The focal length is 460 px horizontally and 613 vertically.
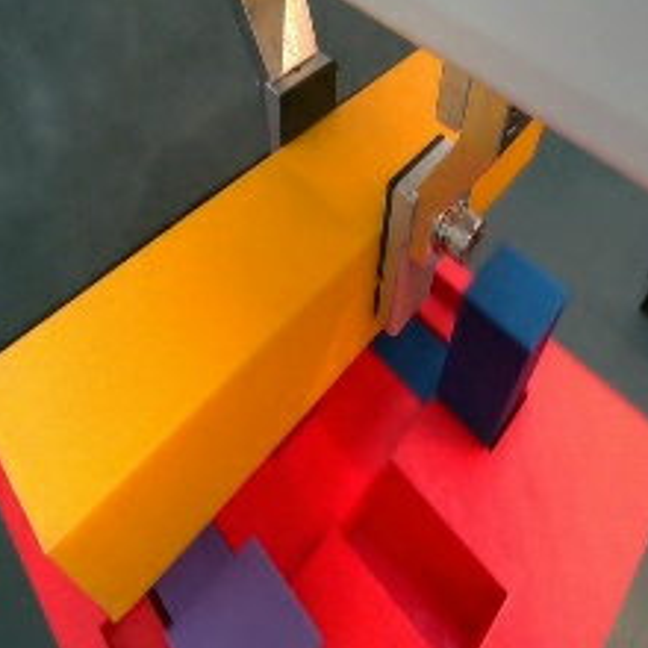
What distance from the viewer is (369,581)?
0.178m

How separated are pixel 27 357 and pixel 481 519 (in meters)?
0.169

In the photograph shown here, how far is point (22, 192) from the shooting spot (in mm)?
295

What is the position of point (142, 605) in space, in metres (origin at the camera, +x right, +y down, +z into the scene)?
(-0.073, 0.085, 0.181)

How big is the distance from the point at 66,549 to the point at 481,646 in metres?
0.149

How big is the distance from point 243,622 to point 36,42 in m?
0.315

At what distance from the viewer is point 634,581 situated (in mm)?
230

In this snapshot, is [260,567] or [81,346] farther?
[260,567]

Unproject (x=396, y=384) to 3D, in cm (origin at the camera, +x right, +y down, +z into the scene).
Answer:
(3.7, 2.3, 23.4)

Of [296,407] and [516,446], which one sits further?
[516,446]

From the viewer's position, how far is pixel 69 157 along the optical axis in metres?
0.310

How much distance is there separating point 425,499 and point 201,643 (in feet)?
0.356

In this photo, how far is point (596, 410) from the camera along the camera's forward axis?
0.217 metres

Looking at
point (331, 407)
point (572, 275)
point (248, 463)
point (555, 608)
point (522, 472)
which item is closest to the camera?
point (248, 463)

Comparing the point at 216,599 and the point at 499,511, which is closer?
the point at 216,599

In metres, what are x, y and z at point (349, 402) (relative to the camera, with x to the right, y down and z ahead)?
(0.012, 0.029, 0.229)

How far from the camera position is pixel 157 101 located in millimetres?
340

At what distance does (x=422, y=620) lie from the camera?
0.218 metres

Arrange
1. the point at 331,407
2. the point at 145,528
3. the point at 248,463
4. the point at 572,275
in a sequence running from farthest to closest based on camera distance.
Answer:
1. the point at 572,275
2. the point at 331,407
3. the point at 248,463
4. the point at 145,528

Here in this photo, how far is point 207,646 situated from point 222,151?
306 millimetres

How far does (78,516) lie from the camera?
76mm

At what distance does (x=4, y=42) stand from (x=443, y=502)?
331mm

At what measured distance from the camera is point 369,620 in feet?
0.561
